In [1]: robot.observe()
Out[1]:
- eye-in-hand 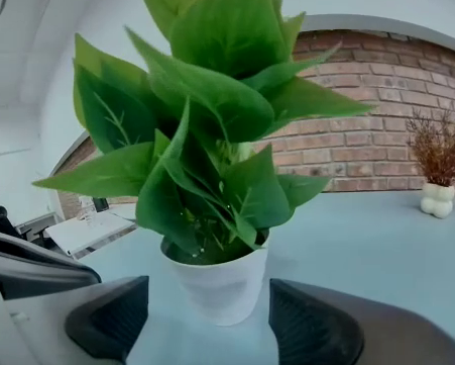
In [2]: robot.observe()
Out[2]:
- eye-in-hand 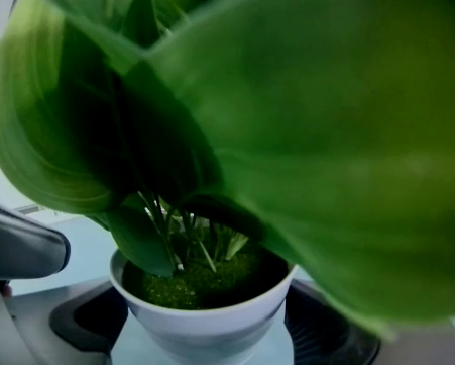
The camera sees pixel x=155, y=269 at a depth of 80 mm.
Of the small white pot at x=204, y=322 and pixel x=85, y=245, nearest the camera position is the small white pot at x=204, y=322.
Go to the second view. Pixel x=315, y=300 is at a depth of 60 mm.
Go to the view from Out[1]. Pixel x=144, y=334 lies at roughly 99 mm from the camera.
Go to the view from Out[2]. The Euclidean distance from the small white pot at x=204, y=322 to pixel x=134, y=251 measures 57 mm.
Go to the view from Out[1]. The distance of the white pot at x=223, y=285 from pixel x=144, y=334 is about 118 mm.
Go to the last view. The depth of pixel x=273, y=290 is 63 mm.
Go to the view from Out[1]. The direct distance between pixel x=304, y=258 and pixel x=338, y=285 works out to 70 mm.
